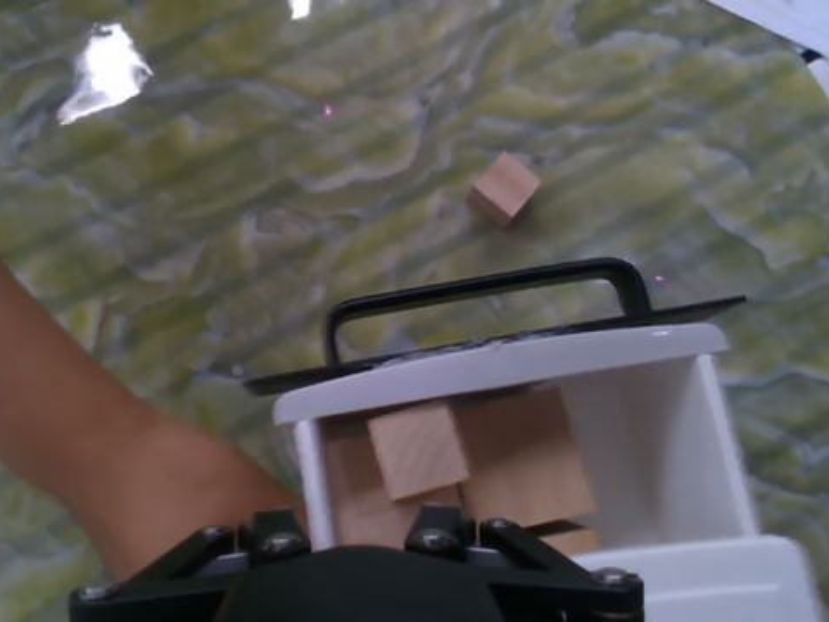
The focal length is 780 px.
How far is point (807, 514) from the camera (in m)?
0.463
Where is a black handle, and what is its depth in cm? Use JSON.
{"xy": [607, 268], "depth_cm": 48.6}
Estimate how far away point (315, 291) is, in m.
0.483
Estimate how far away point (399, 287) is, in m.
0.484
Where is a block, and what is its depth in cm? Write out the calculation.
Position in the image: (508, 184)
Edge pixels: (485, 213), (522, 166)
Apparent size = sqrt((522 - 485)^2 + (213 - 166)^2) = 60 px
Real size: about 3.6 cm
Distance = focal length * real size / apparent size = 780 * 3.6 / 60 = 46.8 cm
